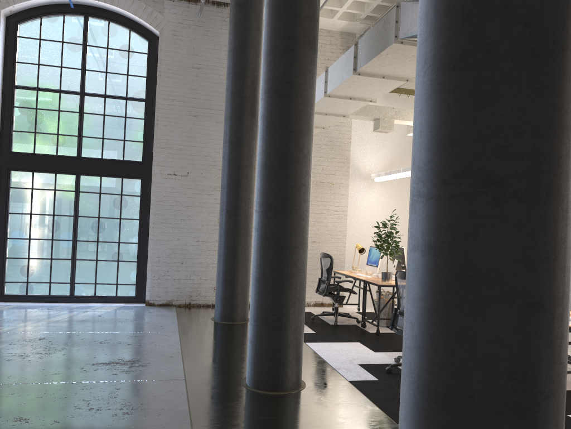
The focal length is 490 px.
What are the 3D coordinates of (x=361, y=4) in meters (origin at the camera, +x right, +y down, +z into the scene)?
(1.29, -3.72, 8.46)

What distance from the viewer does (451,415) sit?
1.52 metres

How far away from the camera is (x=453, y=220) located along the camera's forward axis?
5.04 feet

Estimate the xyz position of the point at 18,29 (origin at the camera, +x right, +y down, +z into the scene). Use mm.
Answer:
(-4489, -3239, 8319)

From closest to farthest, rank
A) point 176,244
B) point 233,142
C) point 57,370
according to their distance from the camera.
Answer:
point 57,370
point 233,142
point 176,244

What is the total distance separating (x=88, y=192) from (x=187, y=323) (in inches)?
122

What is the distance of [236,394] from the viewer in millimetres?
4372

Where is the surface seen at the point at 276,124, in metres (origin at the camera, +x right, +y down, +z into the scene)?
(-0.08, -0.88, 4.48)

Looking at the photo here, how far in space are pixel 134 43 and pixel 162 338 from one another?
17.7 feet

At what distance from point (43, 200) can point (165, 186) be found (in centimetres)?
206

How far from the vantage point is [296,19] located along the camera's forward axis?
14.7ft

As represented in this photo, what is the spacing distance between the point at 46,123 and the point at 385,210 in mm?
6300

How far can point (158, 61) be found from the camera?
28.1ft

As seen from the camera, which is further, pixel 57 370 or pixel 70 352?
pixel 70 352

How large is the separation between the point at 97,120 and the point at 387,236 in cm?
535

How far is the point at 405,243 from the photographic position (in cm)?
970

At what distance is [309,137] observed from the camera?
15.0 ft

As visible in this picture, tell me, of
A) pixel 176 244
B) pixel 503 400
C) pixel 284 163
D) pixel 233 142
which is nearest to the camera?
pixel 503 400

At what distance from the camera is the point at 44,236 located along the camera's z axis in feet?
27.7

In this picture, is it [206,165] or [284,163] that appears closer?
[284,163]

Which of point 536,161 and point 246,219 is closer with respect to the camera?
point 536,161

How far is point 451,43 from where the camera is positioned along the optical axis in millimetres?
1567

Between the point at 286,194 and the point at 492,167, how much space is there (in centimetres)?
305
